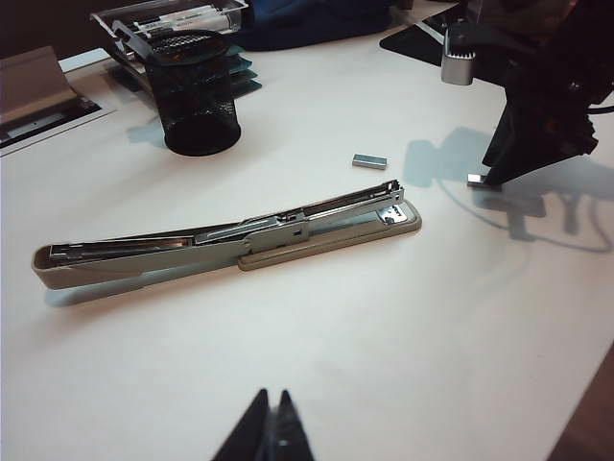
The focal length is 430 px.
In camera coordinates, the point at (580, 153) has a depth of 31.7 centimeters.
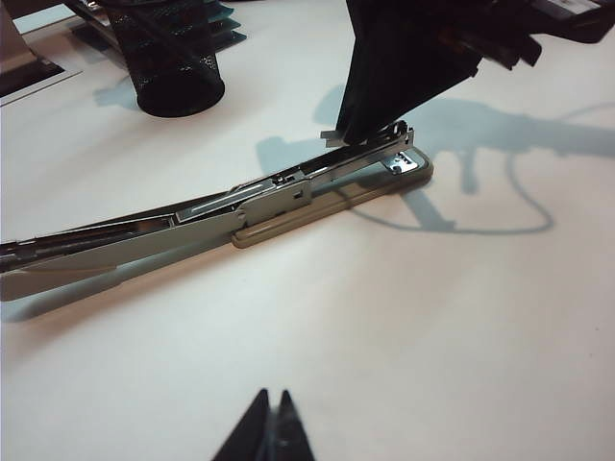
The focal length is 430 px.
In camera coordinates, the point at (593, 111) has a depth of 37.3 centimeters.
